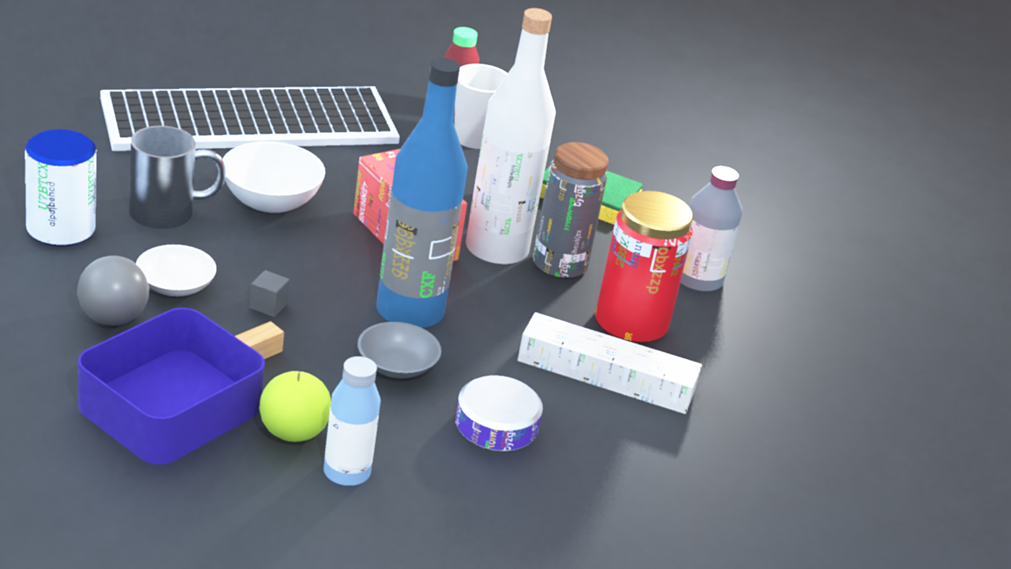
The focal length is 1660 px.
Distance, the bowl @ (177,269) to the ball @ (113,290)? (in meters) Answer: They're about 0.14 metres apart.
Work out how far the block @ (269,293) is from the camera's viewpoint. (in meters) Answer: 1.77 metres or so.
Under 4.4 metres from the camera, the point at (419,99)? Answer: Yes.
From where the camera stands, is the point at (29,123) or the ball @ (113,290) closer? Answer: The closer one is the ball @ (113,290).
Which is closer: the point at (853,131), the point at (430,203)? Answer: It looks like the point at (430,203) is nearer.
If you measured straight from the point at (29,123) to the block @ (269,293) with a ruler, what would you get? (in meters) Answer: It's about 0.47 metres.
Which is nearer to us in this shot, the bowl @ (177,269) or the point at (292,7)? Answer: The bowl @ (177,269), I think.
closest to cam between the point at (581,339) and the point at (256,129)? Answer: That's the point at (581,339).
